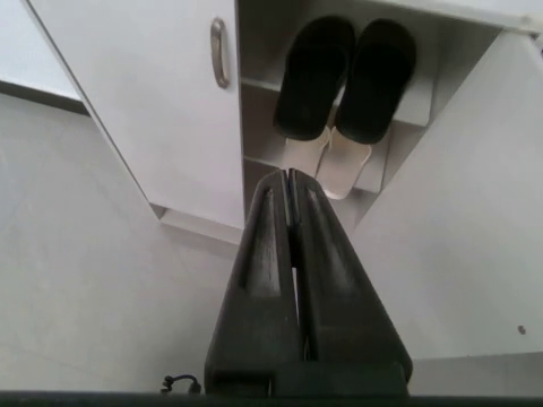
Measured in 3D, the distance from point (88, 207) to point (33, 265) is 22.4cm.
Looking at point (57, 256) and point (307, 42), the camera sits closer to point (307, 42).
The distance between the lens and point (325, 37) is 57.9cm.
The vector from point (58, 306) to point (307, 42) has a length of 95.3cm.
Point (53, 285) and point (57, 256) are 8.6cm apart.
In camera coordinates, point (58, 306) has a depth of 101.5cm.
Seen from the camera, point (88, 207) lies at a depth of 113.9cm.
